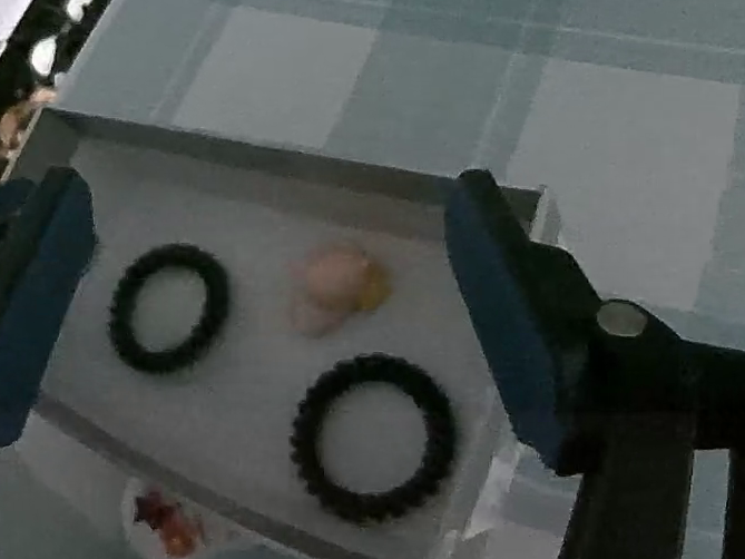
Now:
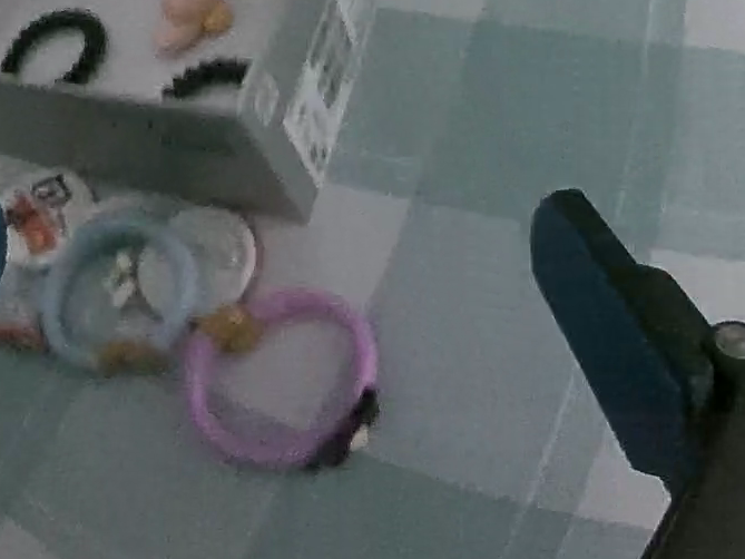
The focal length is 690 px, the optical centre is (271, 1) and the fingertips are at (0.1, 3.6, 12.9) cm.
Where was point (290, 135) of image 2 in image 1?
[471, 537]
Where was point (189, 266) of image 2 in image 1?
out of view
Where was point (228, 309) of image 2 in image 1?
out of view
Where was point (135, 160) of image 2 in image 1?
[280, 512]
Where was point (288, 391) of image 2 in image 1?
out of view
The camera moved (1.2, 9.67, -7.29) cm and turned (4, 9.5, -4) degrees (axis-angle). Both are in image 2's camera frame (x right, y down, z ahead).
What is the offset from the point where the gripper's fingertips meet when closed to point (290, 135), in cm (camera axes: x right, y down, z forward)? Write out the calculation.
In image 1: (471, 537)
Lens distortion: too large to triangulate
Estimated depth ≈ 18.5 cm
Right of the camera = (x − centre x) × depth ÷ focal length = (290 − 271) × 18.5 ÷ 690 = 0.5 cm
Down from the camera = (y − centre y) × depth ÷ focal length = (135 − 1) × 18.5 ÷ 690 = 3.6 cm
Offset = (right, down, depth) − fingertips = (0.5, 3.6, 18.5) − (0.1, 3.6, 12.9) = (0.4, 0.0, 5.6) cm
Between the fingers? no
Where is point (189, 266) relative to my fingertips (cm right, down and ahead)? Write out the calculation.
In image 1: out of view, so can't triangulate
Estimated depth ≈ 18.9 cm
Right of the camera ≈ -2.4 cm
Down from the camera ≈ 7.7 cm
Offset = (right, down, depth) − fingertips = (-2.4, 7.7, 18.9) − (0.1, 3.6, 12.9) = (-2.5, 4.1, 6.0) cm
Between the fingers? no
